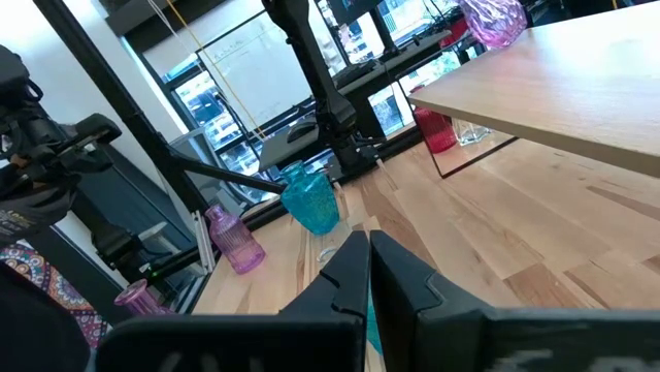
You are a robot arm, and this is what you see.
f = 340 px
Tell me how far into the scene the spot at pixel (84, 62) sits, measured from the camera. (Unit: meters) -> Roughly 0.634 m
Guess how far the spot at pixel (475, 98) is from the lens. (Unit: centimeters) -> Roughly 32.3 cm
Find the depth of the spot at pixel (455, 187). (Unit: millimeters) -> Roughly 500 mm
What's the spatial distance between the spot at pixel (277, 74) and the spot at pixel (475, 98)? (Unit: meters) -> Roughly 3.170 m
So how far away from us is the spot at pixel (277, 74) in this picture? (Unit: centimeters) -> Roughly 324.9 cm
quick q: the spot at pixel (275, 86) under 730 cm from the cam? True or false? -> True
